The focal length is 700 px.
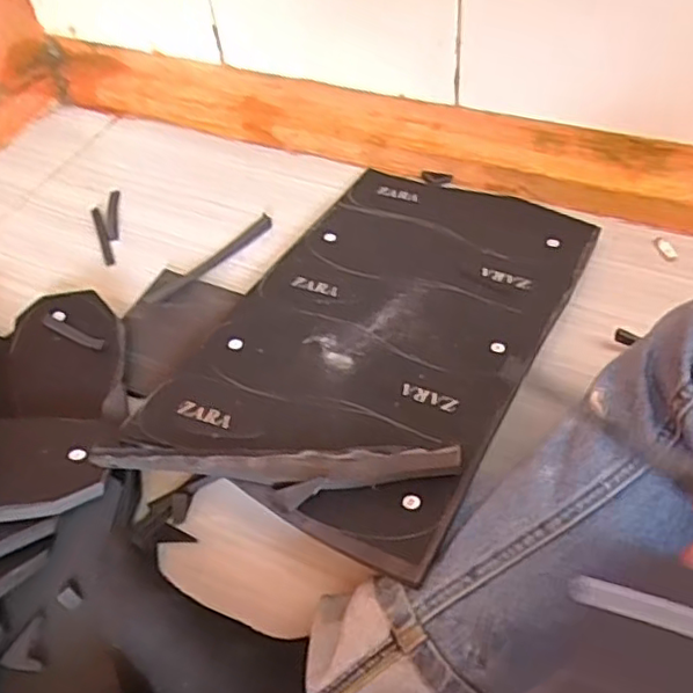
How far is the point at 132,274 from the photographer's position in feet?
2.392

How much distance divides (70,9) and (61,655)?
2.626 feet

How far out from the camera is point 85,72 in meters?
0.932

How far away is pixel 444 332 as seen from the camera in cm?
59.2

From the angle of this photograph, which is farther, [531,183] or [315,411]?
[531,183]

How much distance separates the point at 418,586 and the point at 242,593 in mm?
152

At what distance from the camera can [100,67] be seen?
3.051 ft

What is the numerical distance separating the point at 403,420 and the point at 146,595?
214mm

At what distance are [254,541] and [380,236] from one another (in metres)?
0.330

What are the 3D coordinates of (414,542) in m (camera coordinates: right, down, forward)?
(0.042, 0.123, 0.437)

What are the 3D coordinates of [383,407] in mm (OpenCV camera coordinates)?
(28, 46, 534)

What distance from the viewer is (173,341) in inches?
25.51

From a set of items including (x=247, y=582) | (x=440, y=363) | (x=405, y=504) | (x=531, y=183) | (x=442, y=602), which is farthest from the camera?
(x=531, y=183)

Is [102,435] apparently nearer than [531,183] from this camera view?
Yes

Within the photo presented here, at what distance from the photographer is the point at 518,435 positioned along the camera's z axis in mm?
573

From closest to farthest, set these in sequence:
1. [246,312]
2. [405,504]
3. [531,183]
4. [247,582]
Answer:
[405,504] < [247,582] < [246,312] < [531,183]

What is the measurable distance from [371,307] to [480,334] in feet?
0.341

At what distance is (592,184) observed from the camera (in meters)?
0.722

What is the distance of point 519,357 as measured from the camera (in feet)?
1.865

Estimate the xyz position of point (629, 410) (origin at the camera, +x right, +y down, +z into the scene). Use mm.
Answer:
(169, 38, 418)

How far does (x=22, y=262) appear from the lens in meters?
0.742

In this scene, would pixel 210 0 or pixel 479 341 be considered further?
pixel 210 0

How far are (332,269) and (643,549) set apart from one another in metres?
0.373
